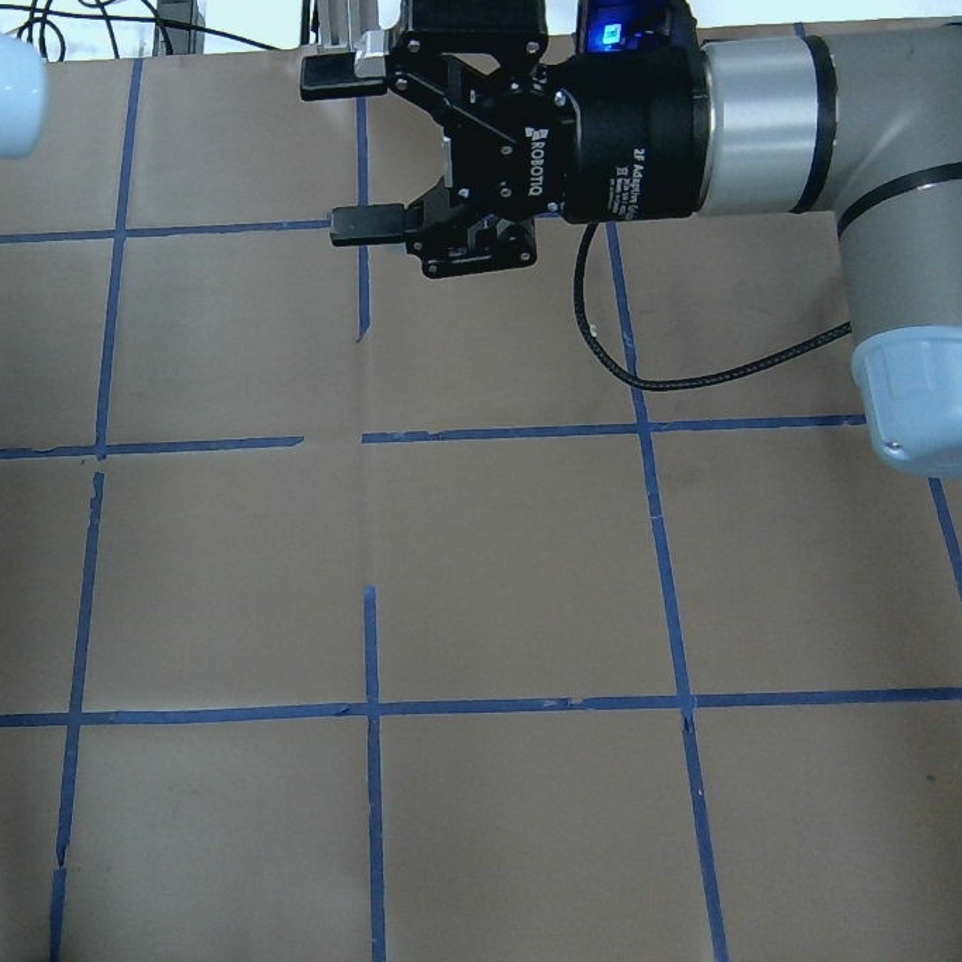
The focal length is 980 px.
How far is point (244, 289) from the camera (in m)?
0.95
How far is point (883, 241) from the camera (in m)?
0.40
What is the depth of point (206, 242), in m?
0.98
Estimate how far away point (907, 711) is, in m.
0.77
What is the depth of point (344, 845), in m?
0.74
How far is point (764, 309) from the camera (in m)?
0.91
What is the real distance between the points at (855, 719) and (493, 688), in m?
0.28
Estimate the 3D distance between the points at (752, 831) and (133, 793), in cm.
47.1
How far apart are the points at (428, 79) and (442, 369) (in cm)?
50.1
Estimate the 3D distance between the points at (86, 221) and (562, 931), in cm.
77.4
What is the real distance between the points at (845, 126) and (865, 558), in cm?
52.0
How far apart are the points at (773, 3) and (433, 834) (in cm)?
103.3
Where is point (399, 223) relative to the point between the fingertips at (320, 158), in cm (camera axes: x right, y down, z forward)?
3.9, 2.4, 3.1
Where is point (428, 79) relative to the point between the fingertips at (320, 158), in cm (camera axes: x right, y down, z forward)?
4.7, -1.7, -5.4
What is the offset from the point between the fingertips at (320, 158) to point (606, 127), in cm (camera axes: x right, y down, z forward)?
12.2, 0.3, -5.3
